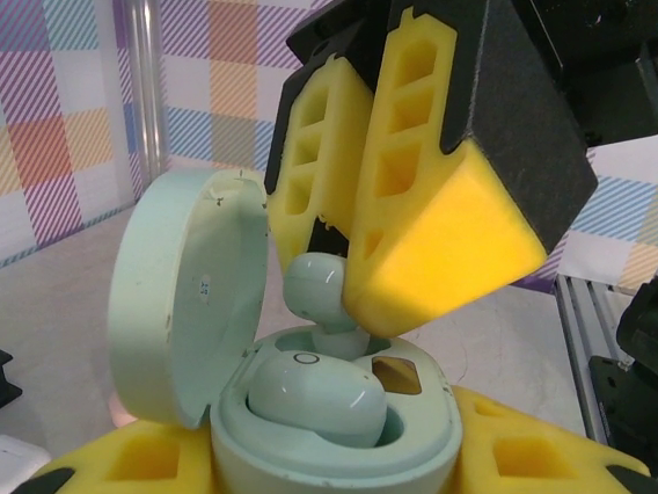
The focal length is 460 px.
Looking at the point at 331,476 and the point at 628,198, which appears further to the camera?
the point at 628,198

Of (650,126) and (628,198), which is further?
(628,198)

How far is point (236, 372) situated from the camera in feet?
0.251

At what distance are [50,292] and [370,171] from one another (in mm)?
581

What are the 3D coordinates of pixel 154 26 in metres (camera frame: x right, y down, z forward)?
(-0.292, -0.370, 0.760)

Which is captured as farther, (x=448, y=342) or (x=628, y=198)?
(x=628, y=198)

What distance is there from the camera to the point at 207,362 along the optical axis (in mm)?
76

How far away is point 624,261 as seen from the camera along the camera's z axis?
0.670 m

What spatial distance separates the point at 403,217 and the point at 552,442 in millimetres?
42

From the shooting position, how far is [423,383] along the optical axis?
0.077 m

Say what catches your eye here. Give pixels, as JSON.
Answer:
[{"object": "open mint case", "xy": [178, 315]}]

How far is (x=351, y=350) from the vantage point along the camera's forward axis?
0.091 metres

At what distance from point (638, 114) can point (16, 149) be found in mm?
717

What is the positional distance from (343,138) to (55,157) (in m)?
0.710

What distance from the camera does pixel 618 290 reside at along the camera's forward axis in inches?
26.68

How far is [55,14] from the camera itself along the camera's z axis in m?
0.629

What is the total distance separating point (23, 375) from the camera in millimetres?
428

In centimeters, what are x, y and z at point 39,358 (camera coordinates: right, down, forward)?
(-28.6, 11.1, 44.9)
